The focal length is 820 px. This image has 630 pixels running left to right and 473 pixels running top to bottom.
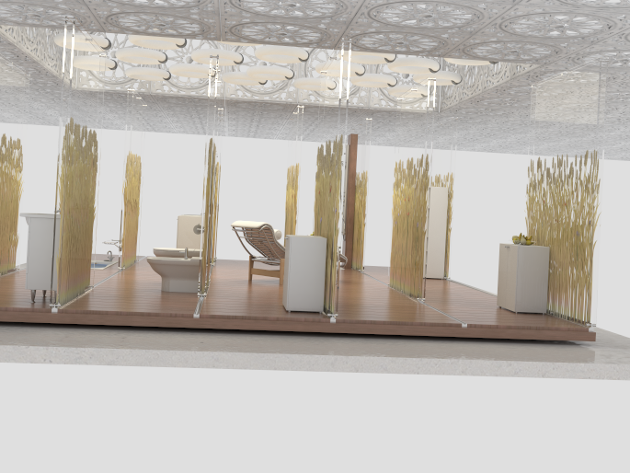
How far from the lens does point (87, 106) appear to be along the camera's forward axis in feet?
26.6

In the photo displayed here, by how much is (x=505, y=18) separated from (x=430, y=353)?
304 cm

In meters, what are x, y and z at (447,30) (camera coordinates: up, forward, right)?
(1.99, 7.80, 1.28)

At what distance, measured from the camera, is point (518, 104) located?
12.5 m

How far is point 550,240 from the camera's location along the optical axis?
8795 mm

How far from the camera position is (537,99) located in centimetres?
933

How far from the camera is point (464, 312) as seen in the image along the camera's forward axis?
8632 millimetres

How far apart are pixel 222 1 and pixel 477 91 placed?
5769 millimetres

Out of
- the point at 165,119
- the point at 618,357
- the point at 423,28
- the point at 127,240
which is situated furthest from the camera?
the point at 165,119

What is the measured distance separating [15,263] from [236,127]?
8656 mm

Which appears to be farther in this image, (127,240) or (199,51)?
(127,240)

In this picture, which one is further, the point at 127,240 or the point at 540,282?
the point at 127,240

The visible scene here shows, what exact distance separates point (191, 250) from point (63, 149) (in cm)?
288

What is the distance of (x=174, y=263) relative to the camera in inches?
361

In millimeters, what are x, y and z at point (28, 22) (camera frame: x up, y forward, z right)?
(2223, 8435, -2983)

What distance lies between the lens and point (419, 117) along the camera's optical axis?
9737 mm

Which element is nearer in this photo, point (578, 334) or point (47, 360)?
point (47, 360)

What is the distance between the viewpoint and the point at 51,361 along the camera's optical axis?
6.37 m

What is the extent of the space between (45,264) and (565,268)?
5140 millimetres

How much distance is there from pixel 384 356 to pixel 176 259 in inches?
132

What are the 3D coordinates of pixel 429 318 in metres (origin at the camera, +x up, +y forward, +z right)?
(-0.80, 7.94, 1.11)

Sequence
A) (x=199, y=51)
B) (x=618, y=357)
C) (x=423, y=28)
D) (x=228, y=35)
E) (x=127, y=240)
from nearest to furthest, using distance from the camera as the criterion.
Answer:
(x=618, y=357)
(x=423, y=28)
(x=228, y=35)
(x=199, y=51)
(x=127, y=240)

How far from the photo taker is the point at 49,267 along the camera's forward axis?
7.64 m
